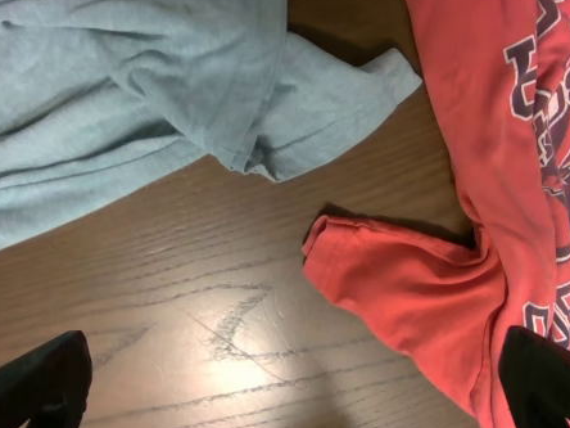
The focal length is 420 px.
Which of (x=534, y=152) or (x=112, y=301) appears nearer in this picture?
(x=534, y=152)

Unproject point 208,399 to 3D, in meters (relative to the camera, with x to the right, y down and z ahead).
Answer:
(-0.053, 0.130, 0.294)

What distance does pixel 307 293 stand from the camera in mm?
282

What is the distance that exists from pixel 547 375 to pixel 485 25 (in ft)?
0.747

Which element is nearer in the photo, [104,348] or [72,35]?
[72,35]

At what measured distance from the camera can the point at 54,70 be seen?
250 millimetres

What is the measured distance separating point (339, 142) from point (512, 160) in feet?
0.344

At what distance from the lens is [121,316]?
0.281m

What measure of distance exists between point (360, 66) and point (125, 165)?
0.159m

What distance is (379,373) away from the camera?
29.4 centimetres

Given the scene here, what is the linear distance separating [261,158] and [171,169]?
0.057 metres

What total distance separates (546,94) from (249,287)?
23.0cm

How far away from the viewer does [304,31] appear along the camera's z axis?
0.251 meters

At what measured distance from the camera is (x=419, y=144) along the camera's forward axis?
0.265 m

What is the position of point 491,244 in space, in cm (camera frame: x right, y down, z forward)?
(13.2, 2.0, 26.4)

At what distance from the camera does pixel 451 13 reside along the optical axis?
0.800 ft

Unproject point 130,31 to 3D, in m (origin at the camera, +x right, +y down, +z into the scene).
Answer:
(-0.092, -0.109, 0.247)

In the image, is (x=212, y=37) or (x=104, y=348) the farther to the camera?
(x=104, y=348)

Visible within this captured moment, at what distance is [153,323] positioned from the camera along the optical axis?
282mm

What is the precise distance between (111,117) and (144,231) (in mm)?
74

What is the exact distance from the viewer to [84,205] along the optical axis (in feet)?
0.873
